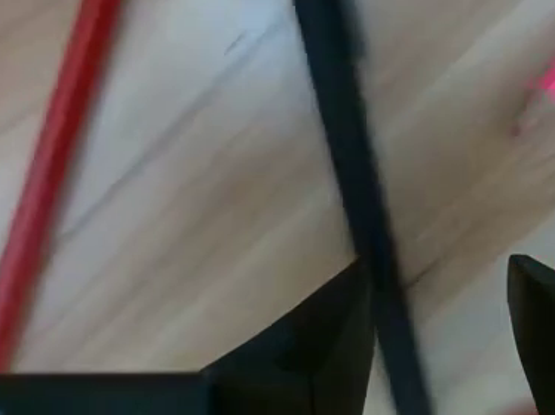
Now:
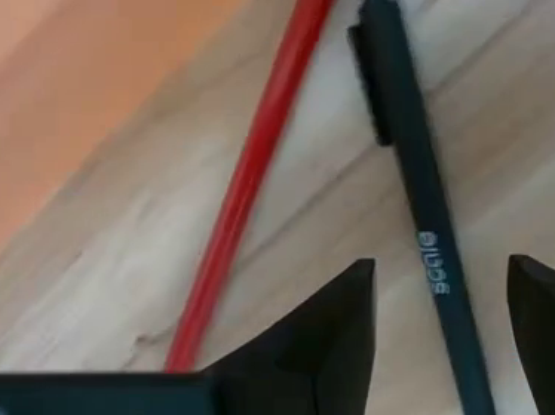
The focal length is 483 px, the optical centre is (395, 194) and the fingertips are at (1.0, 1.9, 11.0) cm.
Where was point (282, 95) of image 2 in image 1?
[95, 32]
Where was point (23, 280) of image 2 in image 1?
out of view
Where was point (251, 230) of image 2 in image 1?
[75, 193]
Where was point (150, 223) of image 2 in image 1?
out of view
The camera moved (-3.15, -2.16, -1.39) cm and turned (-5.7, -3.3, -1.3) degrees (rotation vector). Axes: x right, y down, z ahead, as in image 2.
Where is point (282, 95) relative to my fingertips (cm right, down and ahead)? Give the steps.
Same point in image 1: (95, 32)
Lens distortion: small
Without the rotation = (95, 32) rotated by (5.7, 3.3, 1.3) degrees = (126, -24)
Disparity in x = 126 − 282 = -156 px
Pixels from centre = 126 − 395 = -269 px
Depth = (focal length × move right − pixels from centre × move ahead) ÷ disparity = (483 × (-3.15) − (-269) × (-1.39)) ÷ (-156) = (-1521.45 − 373.91) ÷ (-156) = -1895.36 ÷ (-156) = 12.1 cm
Right of the camera = (x − centre x) × depth ÷ focal length = (282 − 395) × 12.1 ÷ 483 = -2.8 cm
Down from the camera = (y − centre y) × depth ÷ focal length = (95 − 194) × 12.1 ÷ 483 = -2.5 cm
Offset = (right, down, depth) − fingertips = (-2.8, -2.5, 12.1) − (1.0, 1.9, 11.0) = (-3.8, -4.4, 1.1) cm
If I closed now, would that point be between the fingertips? no
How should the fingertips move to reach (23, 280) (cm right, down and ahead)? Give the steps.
Same point in image 1: out of view, so can't triangulate
Depth by eye ≈ 13.7 cm
Right of the camera ≈ -10.7 cm
Down from the camera ≈ 2.5 cm
Offset = (right, down, depth) − fingertips = (-10.7, 2.5, 13.7) − (1.0, 1.9, 11.0) = (-11.7, 0.6, 2.7) cm
If I closed now, would that point be between the fingertips? no
